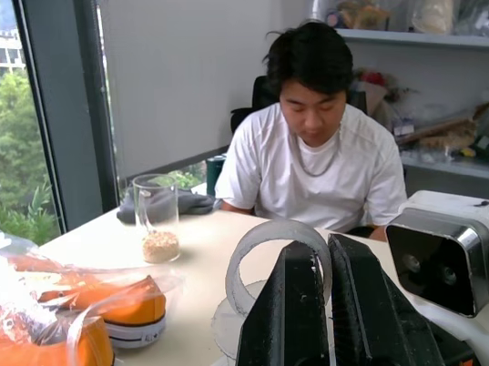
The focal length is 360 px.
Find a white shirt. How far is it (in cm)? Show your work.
Position in the image: (263, 177)
Edges: (229, 147), (402, 179)
Size in pixels = sqrt((402 - 229)^2 + (179 - 147)^2) = 176 px
True size: about 48.7 cm
Distance from the camera = focal length * true size / size in pixels = 360 * 48.7 / 176 = 99.6 cm
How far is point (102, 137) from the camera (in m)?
0.932
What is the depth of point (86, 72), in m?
0.876
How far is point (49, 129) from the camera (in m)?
0.958
